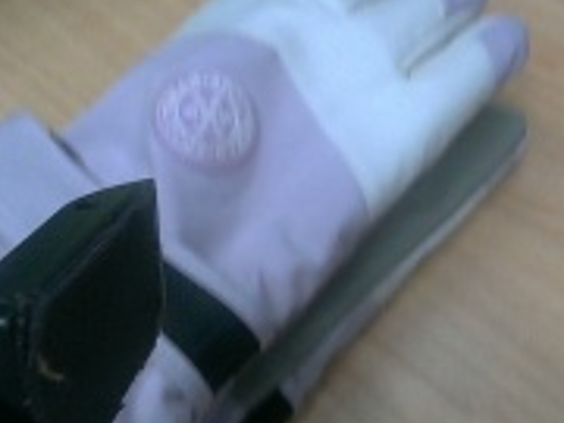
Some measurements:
deeper of the spot at <1, 405> and the round emblem located at <205, 104>	The round emblem located at <205, 104>.
viewer distance to the spot at <233, 111>	19.0 centimeters.
farther-by the spot at <104, 42> vs the spot at <29, 205>	14.7 centimeters.
estimated depth of the spot at <459, 180>	23.7 centimeters.
the spot at <371, 324> depth (from camera)	22.8 centimeters.
